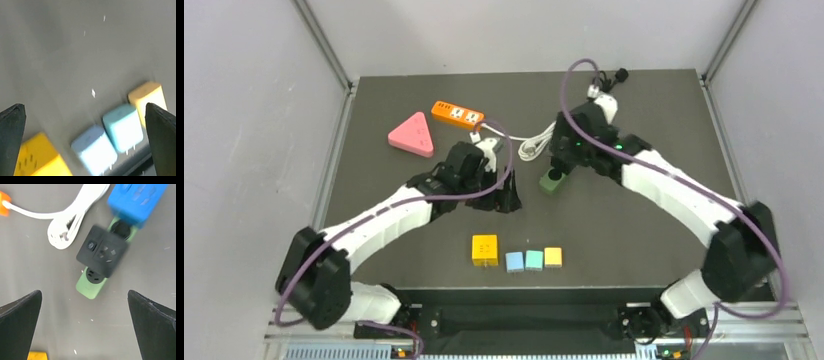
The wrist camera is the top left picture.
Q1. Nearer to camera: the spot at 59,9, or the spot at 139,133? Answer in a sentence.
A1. From the camera's viewpoint, the closer of the spot at 59,9 and the spot at 139,133 is the spot at 59,9.

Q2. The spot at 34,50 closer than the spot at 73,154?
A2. yes

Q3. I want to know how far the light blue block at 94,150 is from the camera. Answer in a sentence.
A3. The light blue block at 94,150 appears at a camera distance of 10.3 inches.

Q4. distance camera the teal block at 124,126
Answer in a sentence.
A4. From the viewpoint of this photo, the teal block at 124,126 is 10.8 inches away.

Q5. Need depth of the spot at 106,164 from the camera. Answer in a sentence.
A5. The range from the camera to the spot at 106,164 is 10.8 inches.

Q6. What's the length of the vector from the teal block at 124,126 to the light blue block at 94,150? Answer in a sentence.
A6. The teal block at 124,126 and the light blue block at 94,150 are 1.8 inches apart.

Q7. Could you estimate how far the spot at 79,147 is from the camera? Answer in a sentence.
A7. By my estimate, the spot at 79,147 is 10.4 inches from the camera.

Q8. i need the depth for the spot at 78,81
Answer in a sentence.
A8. The spot at 78,81 has a depth from the camera of 10.4 inches.

